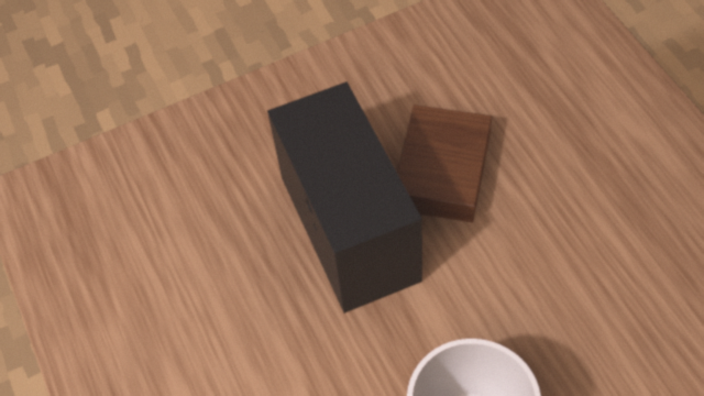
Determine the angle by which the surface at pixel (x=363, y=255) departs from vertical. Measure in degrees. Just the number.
0
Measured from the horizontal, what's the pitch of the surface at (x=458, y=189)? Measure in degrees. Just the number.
0
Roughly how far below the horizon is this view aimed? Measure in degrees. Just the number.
57
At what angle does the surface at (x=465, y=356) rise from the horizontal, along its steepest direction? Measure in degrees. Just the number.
87
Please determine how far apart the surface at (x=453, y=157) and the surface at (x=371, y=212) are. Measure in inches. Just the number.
5
